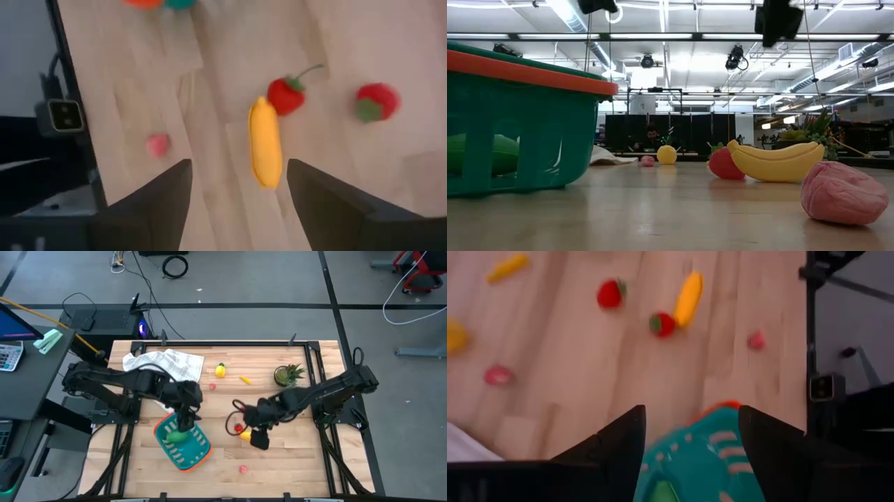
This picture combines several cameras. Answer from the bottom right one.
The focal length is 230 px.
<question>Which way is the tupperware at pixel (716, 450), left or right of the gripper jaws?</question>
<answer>Right</answer>
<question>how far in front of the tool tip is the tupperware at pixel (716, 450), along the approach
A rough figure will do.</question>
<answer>8 inches</answer>
